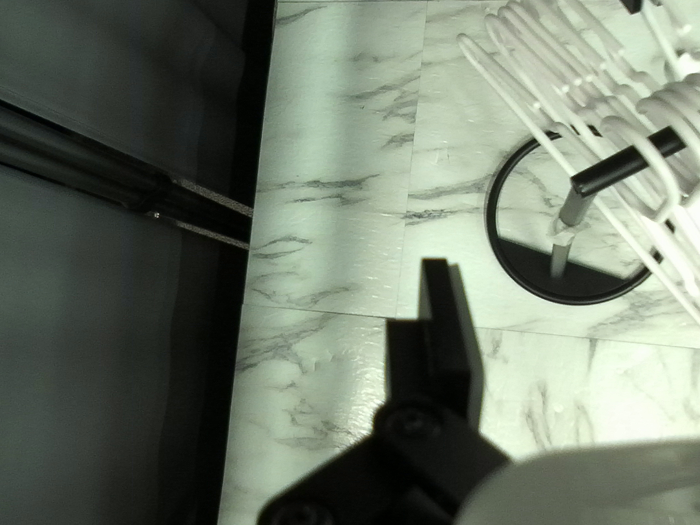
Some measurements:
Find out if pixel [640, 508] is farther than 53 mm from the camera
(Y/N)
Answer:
Y
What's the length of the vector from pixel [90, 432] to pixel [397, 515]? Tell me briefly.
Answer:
Straight-line distance, pixel [90, 432] to pixel [397, 515]: 622 mm.
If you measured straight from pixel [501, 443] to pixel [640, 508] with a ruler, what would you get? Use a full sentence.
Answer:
From pixel [501, 443] to pixel [640, 508] it is 574 mm.
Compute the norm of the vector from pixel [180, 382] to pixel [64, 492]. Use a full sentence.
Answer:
Going straight from pixel [180, 382] to pixel [64, 492] covers 203 mm.
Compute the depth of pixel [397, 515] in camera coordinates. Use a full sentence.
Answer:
Pixel [397, 515] is at a depth of 102 mm.
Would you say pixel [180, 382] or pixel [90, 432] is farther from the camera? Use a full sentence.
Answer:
Depth comparison of pixel [180, 382] and pixel [90, 432]: the farther is pixel [180, 382].
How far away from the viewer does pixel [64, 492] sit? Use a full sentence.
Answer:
The range from the camera to pixel [64, 492] is 626 mm.
